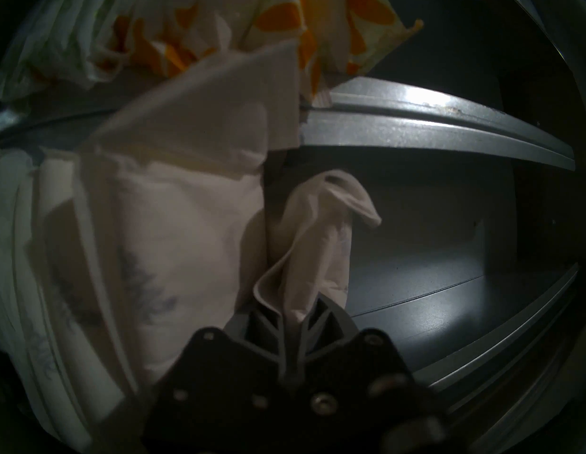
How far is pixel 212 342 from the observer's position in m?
0.072

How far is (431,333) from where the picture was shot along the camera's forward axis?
0.629 feet

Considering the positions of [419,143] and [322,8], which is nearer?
[322,8]

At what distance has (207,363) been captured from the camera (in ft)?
0.205

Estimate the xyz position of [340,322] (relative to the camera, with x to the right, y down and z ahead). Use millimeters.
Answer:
(18, 37, 87)

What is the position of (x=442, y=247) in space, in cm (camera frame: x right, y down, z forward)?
(13.4, 1.9, 19.6)

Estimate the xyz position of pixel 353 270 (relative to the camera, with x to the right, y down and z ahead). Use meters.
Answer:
(0.045, 0.032, 0.170)

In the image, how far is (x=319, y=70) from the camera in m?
0.064

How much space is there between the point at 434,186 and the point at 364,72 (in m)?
0.155

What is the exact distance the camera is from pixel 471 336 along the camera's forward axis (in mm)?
208

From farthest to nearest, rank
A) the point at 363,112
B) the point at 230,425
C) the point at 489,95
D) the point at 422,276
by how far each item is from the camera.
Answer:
the point at 489,95
the point at 422,276
the point at 363,112
the point at 230,425

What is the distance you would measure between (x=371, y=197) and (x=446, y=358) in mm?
114

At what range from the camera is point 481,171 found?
0.694 feet

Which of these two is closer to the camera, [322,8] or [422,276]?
[322,8]

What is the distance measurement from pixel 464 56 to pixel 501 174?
139 millimetres

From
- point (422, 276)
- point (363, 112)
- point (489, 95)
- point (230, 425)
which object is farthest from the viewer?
point (489, 95)

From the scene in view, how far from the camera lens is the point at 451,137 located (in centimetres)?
8.8

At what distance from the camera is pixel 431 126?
84mm

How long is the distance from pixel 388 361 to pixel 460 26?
0.346 metres

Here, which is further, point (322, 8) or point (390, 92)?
point (390, 92)

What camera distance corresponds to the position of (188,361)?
0.205 feet

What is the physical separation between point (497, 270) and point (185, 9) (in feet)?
1.076

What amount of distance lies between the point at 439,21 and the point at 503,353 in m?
0.309
